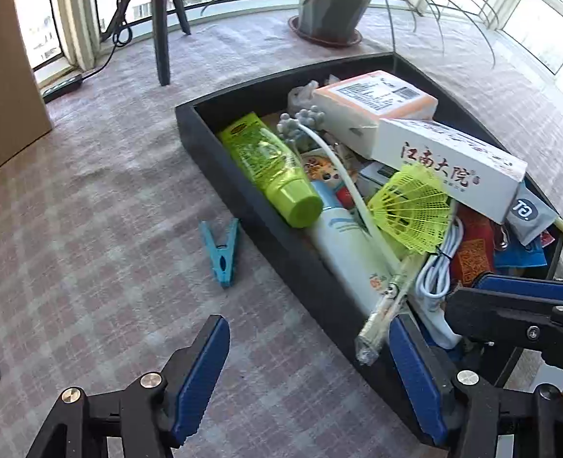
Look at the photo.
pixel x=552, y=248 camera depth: 9in.
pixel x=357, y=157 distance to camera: 10in.
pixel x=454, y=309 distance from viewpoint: 4in.
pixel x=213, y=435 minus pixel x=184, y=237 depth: -3in.
